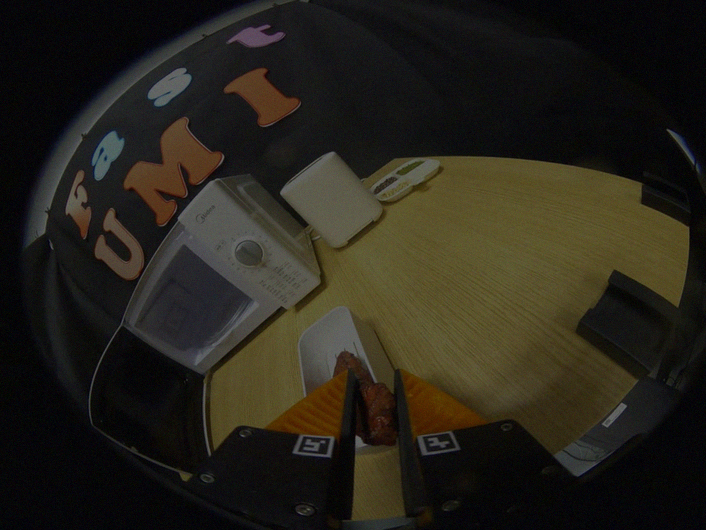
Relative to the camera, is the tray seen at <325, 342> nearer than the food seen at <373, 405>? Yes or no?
No
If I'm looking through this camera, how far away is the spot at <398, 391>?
0.107 m
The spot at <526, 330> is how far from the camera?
0.140 m
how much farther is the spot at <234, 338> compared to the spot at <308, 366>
0.205 m
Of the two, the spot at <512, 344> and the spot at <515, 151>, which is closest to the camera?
The spot at <512, 344>
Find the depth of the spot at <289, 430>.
0.074 m
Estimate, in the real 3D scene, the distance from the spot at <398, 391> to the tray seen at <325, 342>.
0.139 m
